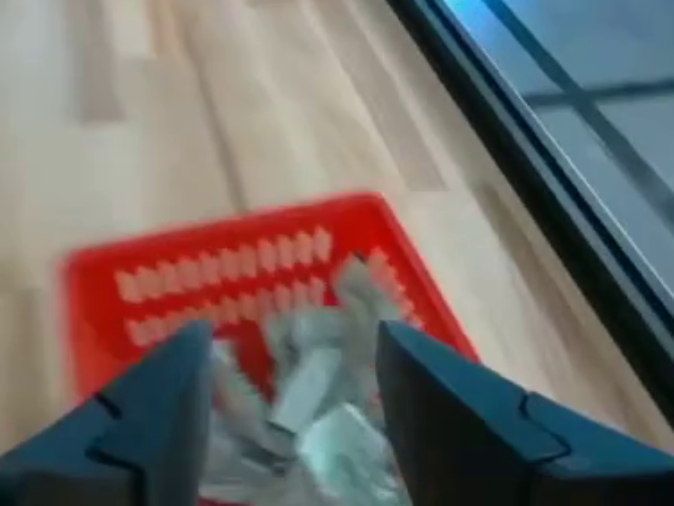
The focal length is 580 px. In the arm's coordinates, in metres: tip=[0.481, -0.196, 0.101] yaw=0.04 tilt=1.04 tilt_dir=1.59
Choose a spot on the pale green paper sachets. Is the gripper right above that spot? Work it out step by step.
Pale green paper sachets: at (299, 403)
Going straight down, the gripper lands at: (279, 491)
Error right in the image ≈ 0.007 m
Error up in the image ≈ 0.026 m
Image right, in the arm's axes = (cos(yaw), sin(yaw)) = (cos(0.04), sin(0.04)) = (0.999, 0.040)
Image up, in the arm's axes = (-sin(yaw), cos(yaw)) = (-0.040, 0.999)
Move = error right · image right + error up · image up = 0.007 · (0.999, 0.040) + 0.026 · (-0.040, 0.999) = (0.006, 0.026) m
New position = tip + move = (0.481, -0.196) + (0.006, 0.026) = (0.487, -0.170) m
Length of the move = √(0.006² + 0.026²) = 0.027 m
Lined up (within 0.02 m)? 0.027 ≥ 0.02, so no
